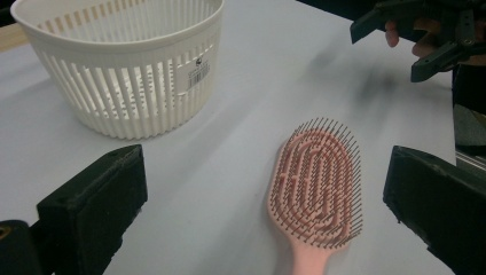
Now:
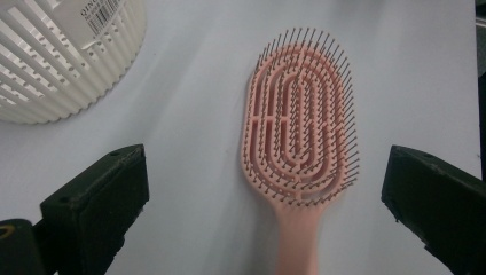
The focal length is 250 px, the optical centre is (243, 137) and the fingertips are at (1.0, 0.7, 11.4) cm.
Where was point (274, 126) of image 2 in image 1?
[297, 183]
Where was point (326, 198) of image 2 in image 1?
[333, 245]
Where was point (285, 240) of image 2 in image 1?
[298, 270]
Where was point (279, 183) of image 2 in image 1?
[297, 225]
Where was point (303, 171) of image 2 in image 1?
[316, 221]
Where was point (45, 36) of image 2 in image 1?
[164, 81]
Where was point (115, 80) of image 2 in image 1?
[181, 122]
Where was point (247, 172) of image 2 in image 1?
[271, 212]
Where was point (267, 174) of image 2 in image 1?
[288, 217]
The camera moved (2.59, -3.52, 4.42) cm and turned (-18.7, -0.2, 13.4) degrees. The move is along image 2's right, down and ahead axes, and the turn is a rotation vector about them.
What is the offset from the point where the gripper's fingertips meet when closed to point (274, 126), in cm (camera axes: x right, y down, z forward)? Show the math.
In image 1: (297, 183)
Lens distortion: small
With the camera's turn undone = (297, 183) rotated by (18.7, 0.2, -13.4) degrees = (298, 87)
Disparity in y = 87 - 126 = -39 px
Pixels from centre = 87 - 137 = -50 px
Depth = (focal length * move down - pixels from centre * move ahead) / disparity = (250 * (-3.52) - (-50) * 4.42) / (-39) = (-880 - (-221)) / (-39) = -659 / (-39) = 16.9 cm
Right of the camera = (x - centre x) * depth / focal length = (274 - 243) * 16.9 / 250 = 2.1 cm
Down from the camera = (y - centre y) * depth / focal length = (126 - 137) * 16.9 / 250 = -0.7 cm
From the fingertips = (right, down, depth) - fingertips = (2.1, -0.7, 16.9) - (1.0, 0.7, 11.4) = (1.1, -1.4, 5.5) cm
Would the fingertips close on that exact spot? no
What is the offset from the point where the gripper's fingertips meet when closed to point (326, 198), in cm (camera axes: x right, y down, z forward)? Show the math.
In image 1: (333, 245)
Lens distortion: small
With the camera's turn undone = (333, 245) rotated by (18.7, 0.2, -13.4) degrees = (340, 136)
Disparity in y = 136 - 198 = -62 px
Pixels from centre = 136 - 137 = -1 px
Depth = (focal length * move down - pixels from centre * move ahead) / disparity = (250 * (-3.52) - (-1) * 4.42) / (-62) = (-880 - (-4.42)) / (-62) = -875.58 / (-62) = 14.1 cm
Right of the camera = (x - centre x) * depth / focal length = (326 - 243) * 14.1 / 250 = 4.7 cm
Down from the camera = (y - centre y) * depth / focal length = (198 - 137) * 14.1 / 250 = 3.4 cm
From the fingertips = (right, down, depth) - fingertips = (4.7, 3.4, 14.1) - (1.0, 0.7, 11.4) = (3.7, 2.7, 2.7) cm
Would the fingertips close on that exact spot? no
